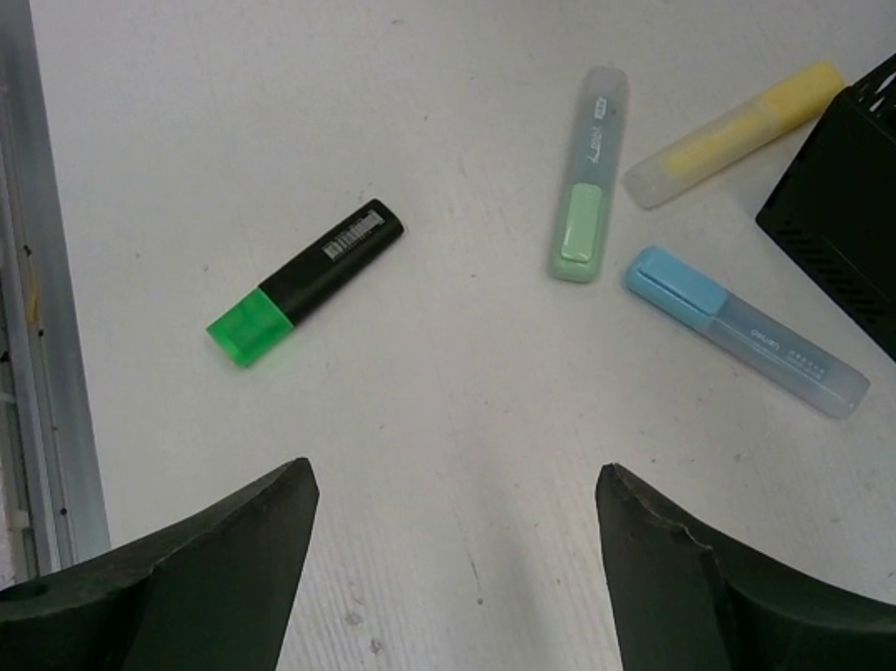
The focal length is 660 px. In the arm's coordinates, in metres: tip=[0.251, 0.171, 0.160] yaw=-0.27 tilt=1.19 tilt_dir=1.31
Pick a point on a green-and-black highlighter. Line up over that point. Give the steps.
Green-and-black highlighter: pixel (303, 282)
Where the gripper would land: (475, 542)
Error right in the image ≈ -0.082 m
Error up in the image ≈ 0.119 m
Image right, in the arm's axes = (cos(yaw), sin(yaw)) = (cos(-0.27), sin(-0.27)) = (0.964, -0.267)
Image up, in the arm's axes = (-sin(yaw), cos(yaw)) = (0.267, 0.964)
Move = error right · image right + error up · image up = -0.082 · (0.964, -0.267) + 0.119 · (0.267, 0.964) = (-0.047, 0.137) m
Goal = tip + move = (0.251, 0.171) + (-0.047, 0.137) = (0.204, 0.308) m
Distance to move = √((-0.047)² + 0.137²) = 0.145 m
Lined up before moving (within 0.02 m)? 0.145 ≥ 0.02, so no
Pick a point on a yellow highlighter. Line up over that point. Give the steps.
Yellow highlighter: pixel (740, 129)
Where the gripper would land: (475, 542)
Error right in the image ≈ 0.129 m
Error up in the image ≈ 0.197 m
Image right, in the arm's axes = (cos(yaw), sin(yaw)) = (cos(-0.27), sin(-0.27)) = (0.964, -0.267)
Image up, in the arm's axes = (-sin(yaw), cos(yaw)) = (0.267, 0.964)
Move = error right · image right + error up · image up = 0.129 · (0.964, -0.267) + 0.197 · (0.267, 0.964) = (0.177, 0.155) m
Goal = tip + move = (0.251, 0.171) + (0.177, 0.155) = (0.428, 0.326) m
Distance to move = √(0.177² + 0.155²) = 0.235 m
Lined up before moving (within 0.02 m)? 0.235 ≥ 0.02, so no
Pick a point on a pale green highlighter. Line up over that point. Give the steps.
Pale green highlighter: pixel (583, 190)
Where the gripper would land: (475, 542)
Error right in the image ≈ 0.051 m
Error up in the image ≈ 0.164 m
Image right, in the arm's axes = (cos(yaw), sin(yaw)) = (cos(-0.27), sin(-0.27)) = (0.964, -0.267)
Image up, in the arm's axes = (-sin(yaw), cos(yaw)) = (0.267, 0.964)
Move = error right · image right + error up · image up = 0.051 · (0.964, -0.267) + 0.164 · (0.267, 0.964) = (0.093, 0.144) m
Goal = tip + move = (0.251, 0.171) + (0.093, 0.144) = (0.344, 0.315) m
Distance to move = √(0.093² + 0.144²) = 0.171 m
Lined up before moving (within 0.02 m)? 0.171 ≥ 0.02, so no
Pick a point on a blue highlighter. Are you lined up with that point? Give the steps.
Blue highlighter: pixel (745, 328)
Where the gripper would land: (475, 542)
Error right in the image ≈ 0.121 m
Error up in the image ≈ 0.093 m
Image right, in the arm's axes = (cos(yaw), sin(yaw)) = (cos(-0.27), sin(-0.27)) = (0.964, -0.267)
Image up, in the arm's axes = (-sin(yaw), cos(yaw)) = (0.267, 0.964)
Move = error right · image right + error up · image up = 0.121 · (0.964, -0.267) + 0.093 · (0.267, 0.964) = (0.141, 0.057) m
Goal = tip + move = (0.251, 0.171) + (0.141, 0.057) = (0.392, 0.228) m
Distance to move = √(0.141² + 0.057²) = 0.152 m
Lined up (within 0.02 m)? 0.152 ≥ 0.02, so no
